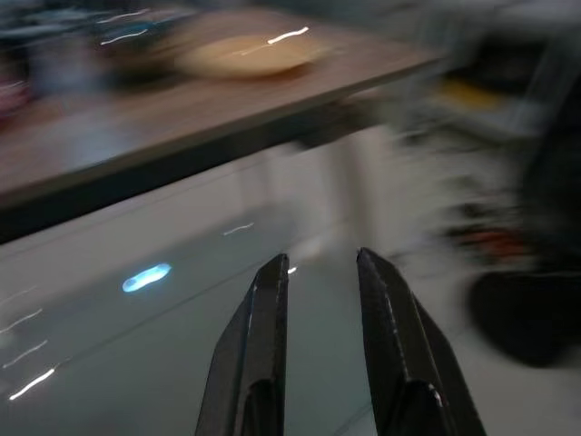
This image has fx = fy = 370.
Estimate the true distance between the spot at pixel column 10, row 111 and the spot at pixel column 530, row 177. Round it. 39 inches.
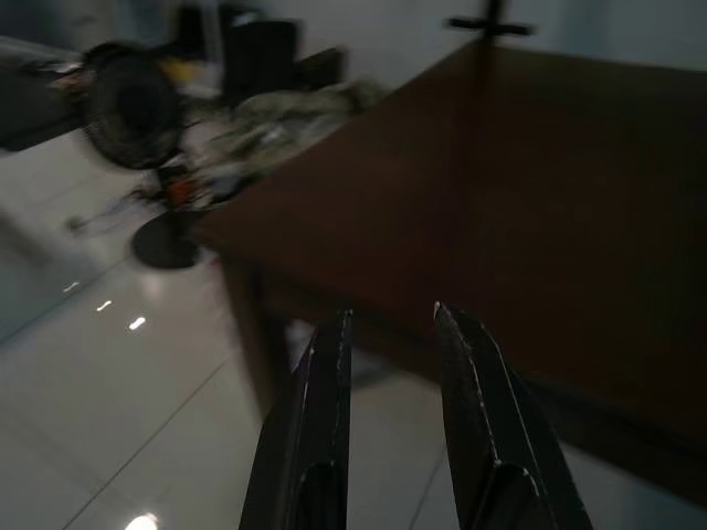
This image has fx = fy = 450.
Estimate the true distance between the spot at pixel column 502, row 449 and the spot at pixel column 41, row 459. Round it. 46 inches.
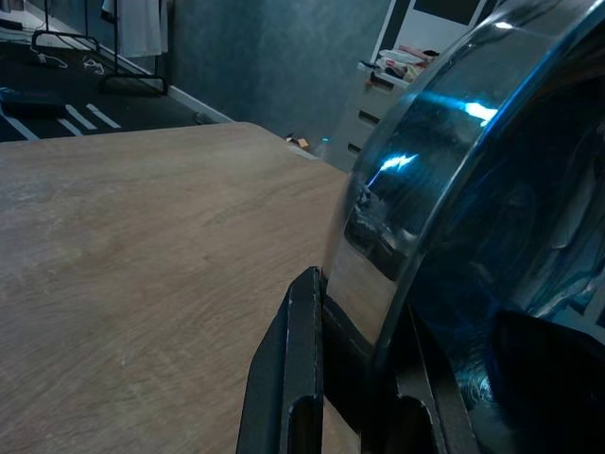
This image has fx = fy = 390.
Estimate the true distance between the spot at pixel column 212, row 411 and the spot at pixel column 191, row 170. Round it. 13 inches.
